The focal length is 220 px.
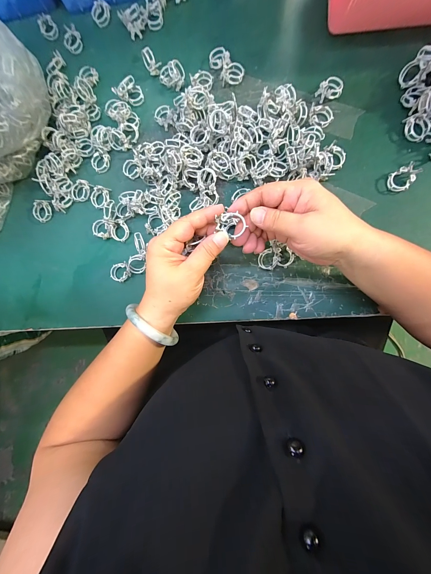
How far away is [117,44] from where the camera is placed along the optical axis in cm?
35.5

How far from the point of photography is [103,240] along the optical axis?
328mm

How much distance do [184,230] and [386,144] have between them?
0.976 feet

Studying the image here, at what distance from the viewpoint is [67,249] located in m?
0.334

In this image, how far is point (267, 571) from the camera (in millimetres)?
113

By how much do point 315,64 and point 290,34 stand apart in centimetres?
6.2

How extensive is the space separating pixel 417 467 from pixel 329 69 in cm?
44.8

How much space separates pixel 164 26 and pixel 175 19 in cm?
2.0

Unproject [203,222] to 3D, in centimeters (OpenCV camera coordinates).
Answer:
(-1.2, -6.3, 22.0)

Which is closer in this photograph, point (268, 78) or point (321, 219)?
point (321, 219)

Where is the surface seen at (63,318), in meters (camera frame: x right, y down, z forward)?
(-0.222, 0.047, 0.321)

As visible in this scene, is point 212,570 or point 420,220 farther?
point 420,220

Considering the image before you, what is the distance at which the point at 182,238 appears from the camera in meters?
0.216

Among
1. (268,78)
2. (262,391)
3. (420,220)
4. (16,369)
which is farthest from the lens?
(16,369)

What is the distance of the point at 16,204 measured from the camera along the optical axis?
0.349 metres

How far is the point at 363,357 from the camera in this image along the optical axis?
19.8 cm

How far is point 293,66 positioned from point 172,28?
0.195 metres

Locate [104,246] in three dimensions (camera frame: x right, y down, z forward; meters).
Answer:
(-0.163, -0.059, 0.326)

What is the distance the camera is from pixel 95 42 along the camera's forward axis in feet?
1.182

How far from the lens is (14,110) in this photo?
10.66 inches

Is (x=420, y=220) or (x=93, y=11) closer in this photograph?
(x=420, y=220)

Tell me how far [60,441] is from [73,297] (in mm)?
180

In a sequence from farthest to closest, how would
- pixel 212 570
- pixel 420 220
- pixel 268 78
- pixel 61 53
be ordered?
1. pixel 61 53
2. pixel 268 78
3. pixel 420 220
4. pixel 212 570
